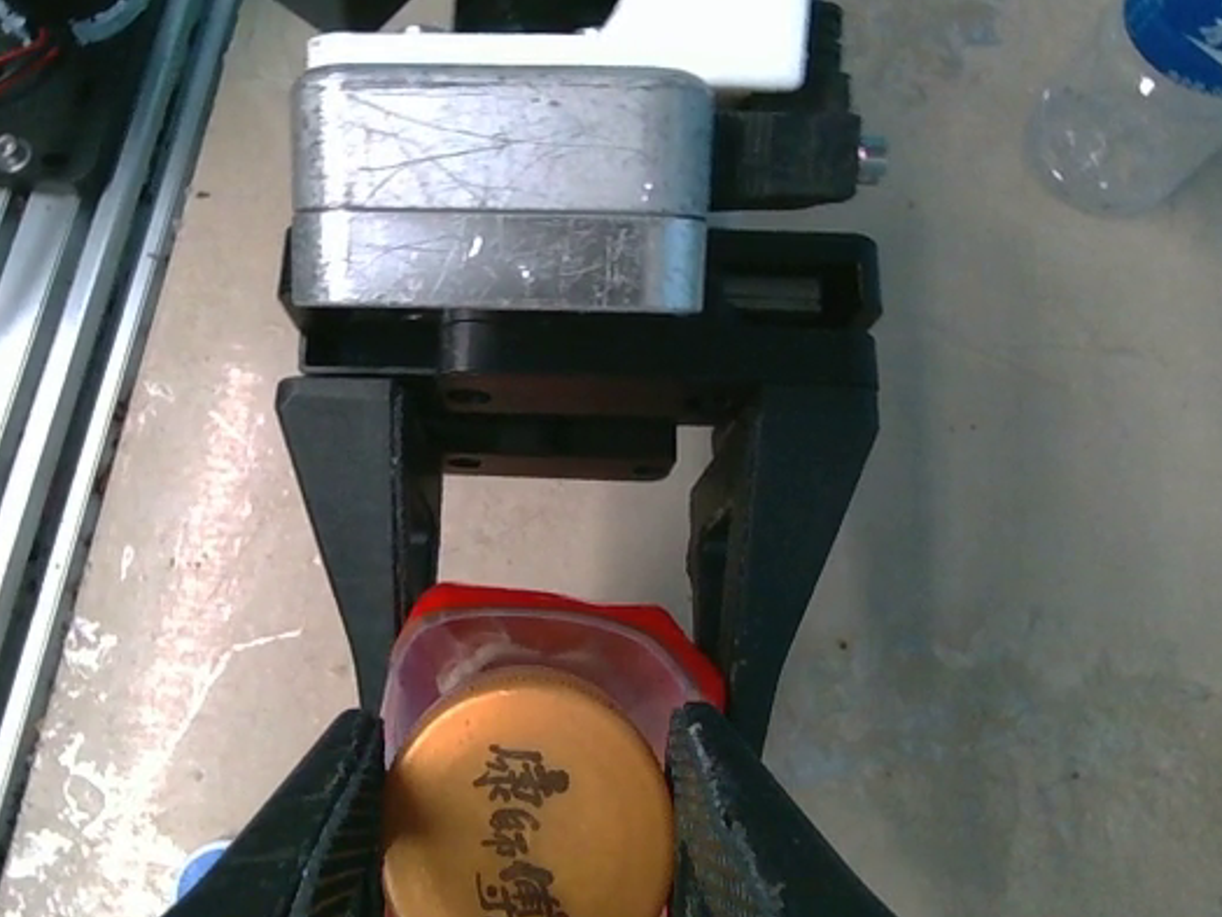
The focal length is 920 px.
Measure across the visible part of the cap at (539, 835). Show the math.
Real span ≈ 2.1 cm
Edges: (385, 835), (672, 835)
Apparent span = 672 − 385 = 287 px
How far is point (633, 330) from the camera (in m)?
0.144
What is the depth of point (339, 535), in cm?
14.7
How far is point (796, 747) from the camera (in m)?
0.299
